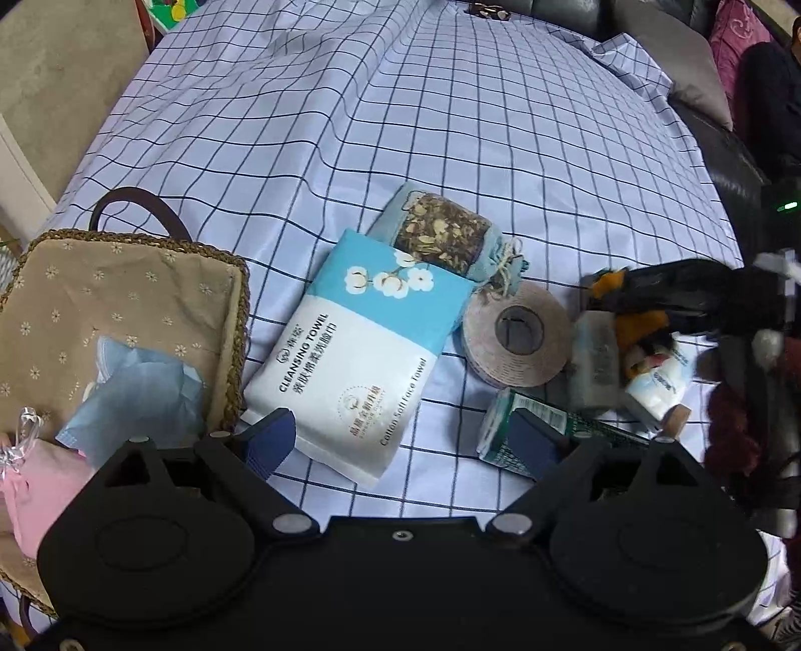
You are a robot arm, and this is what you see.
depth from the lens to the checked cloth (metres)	0.360
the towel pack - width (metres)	0.094
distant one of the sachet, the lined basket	sachet
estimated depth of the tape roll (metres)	0.284
